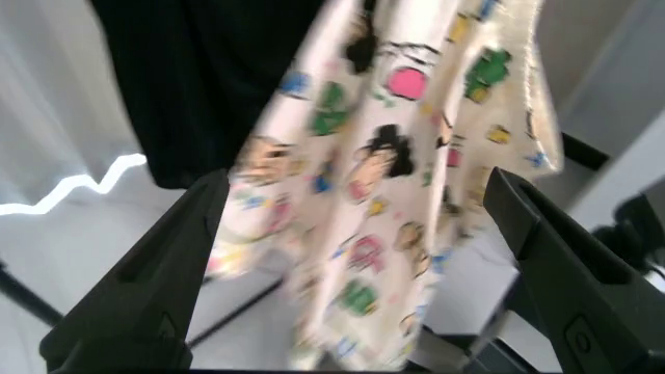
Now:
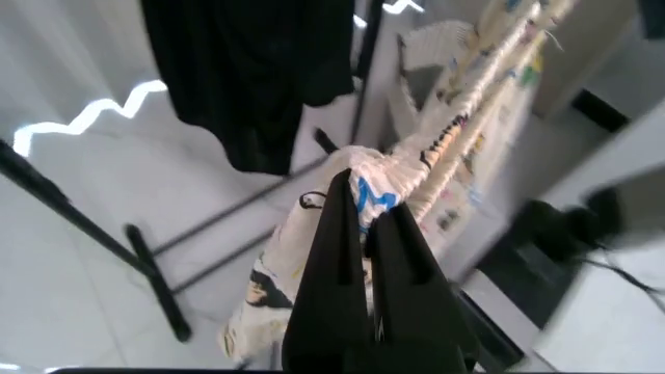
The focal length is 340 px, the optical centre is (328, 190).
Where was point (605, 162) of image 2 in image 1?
[610, 188]
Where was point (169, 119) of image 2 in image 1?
[147, 192]
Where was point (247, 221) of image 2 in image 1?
[233, 294]
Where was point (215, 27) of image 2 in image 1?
[189, 64]
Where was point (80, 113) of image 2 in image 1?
[50, 192]
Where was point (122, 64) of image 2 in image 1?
[98, 139]
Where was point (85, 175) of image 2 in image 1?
[48, 257]
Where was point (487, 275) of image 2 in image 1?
[526, 319]
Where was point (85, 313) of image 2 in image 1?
out of view
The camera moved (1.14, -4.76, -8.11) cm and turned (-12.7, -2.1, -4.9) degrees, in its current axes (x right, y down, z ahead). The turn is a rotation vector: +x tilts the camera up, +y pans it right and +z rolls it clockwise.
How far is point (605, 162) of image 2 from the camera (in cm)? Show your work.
Same point in image 1: (610, 188)
Lens distortion: small
With the camera's turn undone = (610, 188) rotated by (12.7, 2.1, 4.9) degrees = (640, 136)
Parallax in x = 640 - 605 = 35 px
Pixels from centre = 640 - 328 = 312 px
Depth = (focal length × move right - pixels from centre × move ahead) / parallax = (340 × 1.14 - 312 × (-8.11)) / 35 = (387.6 - (-2530.32)) / 35 = 2917.92 / 35 = 83.4 cm
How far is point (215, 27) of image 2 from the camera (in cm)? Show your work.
Same point in image 1: (189, 64)
Lens distortion: small
With the camera's turn undone = (189, 64) rotated by (12.7, 2.1, 4.9) degrees = (203, -41)
Parallax in y = -41 - 27 = -68 px
Pixels from centre = -41 - 190 = -231 px
Depth = (focal length × move down - pixels from centre × move ahead) / parallax = (340 × (-4.76) - (-231) × (-8.11)) / (-68) = (-1618.4 - 1873.41) / (-68) = -3491.81 / (-68) = 51.4 cm
